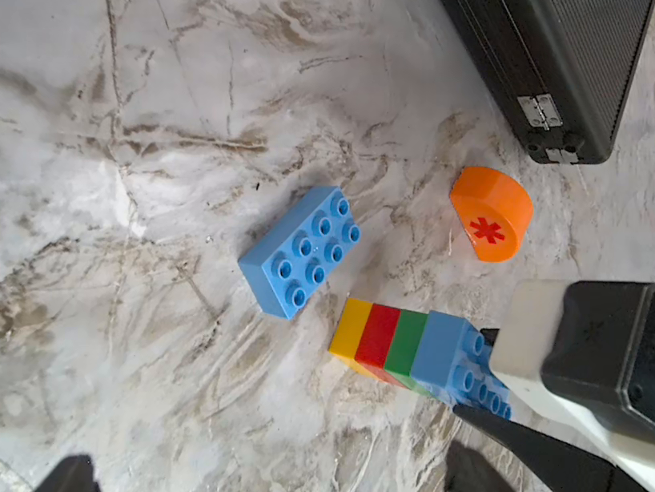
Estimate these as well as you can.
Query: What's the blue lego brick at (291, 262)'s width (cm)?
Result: 3.5 cm
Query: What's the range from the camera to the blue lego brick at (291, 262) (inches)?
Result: 10.1 in
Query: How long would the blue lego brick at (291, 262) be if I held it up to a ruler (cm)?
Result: 6.5 cm
